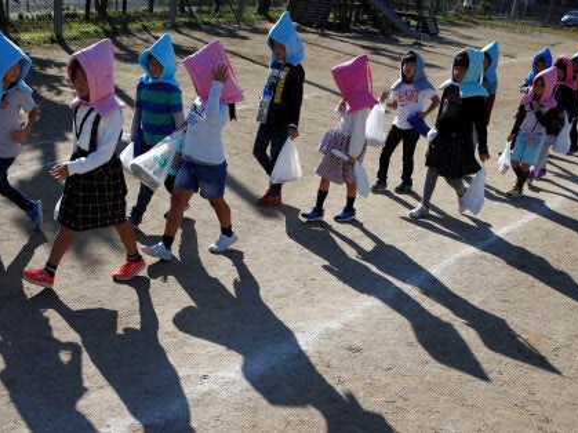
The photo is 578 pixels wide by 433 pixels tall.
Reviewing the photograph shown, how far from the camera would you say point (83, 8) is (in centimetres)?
2174

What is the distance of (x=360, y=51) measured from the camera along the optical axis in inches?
790

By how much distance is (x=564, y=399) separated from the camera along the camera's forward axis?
4.23 meters

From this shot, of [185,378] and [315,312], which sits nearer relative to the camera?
[185,378]

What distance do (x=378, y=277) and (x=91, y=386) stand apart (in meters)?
2.75

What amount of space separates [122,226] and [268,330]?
142 centimetres

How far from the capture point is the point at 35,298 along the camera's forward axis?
485 cm

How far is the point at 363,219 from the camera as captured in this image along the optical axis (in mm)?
7058

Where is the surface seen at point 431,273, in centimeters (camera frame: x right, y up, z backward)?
(131, -53, -591)

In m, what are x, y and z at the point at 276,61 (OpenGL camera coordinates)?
(-0.13, 1.61, -6.65)

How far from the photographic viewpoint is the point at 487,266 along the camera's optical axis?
6.16m

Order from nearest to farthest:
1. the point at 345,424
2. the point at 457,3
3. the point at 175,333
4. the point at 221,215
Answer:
the point at 345,424 → the point at 175,333 → the point at 221,215 → the point at 457,3

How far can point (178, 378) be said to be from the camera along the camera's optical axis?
4078mm

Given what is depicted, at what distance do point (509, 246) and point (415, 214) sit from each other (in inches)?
42.5

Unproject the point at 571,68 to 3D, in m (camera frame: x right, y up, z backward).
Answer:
(3.66, 1.92, -8.24)

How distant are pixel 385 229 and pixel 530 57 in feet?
65.8

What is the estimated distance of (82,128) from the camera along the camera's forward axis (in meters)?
4.60

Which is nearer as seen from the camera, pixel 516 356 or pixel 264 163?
pixel 516 356

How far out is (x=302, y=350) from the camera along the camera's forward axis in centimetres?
450

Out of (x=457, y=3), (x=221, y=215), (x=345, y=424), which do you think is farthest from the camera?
(x=457, y=3)

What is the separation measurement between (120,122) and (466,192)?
156 inches

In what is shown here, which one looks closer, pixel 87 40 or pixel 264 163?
pixel 264 163

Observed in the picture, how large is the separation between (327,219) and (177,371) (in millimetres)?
3178
